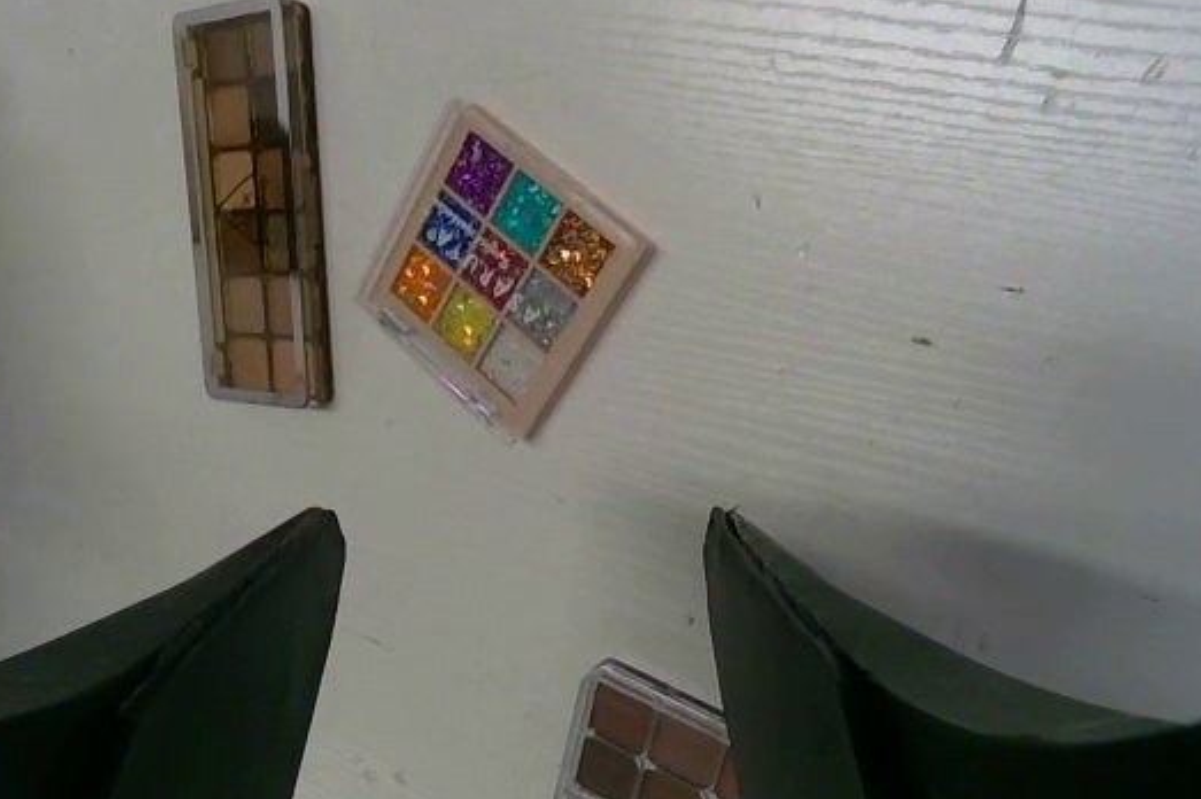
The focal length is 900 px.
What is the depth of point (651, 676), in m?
0.26
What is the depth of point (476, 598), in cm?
28.9
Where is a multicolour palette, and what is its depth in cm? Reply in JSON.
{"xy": [501, 272], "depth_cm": 25.5}
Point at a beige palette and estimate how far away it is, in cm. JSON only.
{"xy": [246, 58], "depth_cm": 28.9}
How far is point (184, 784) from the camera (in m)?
0.09
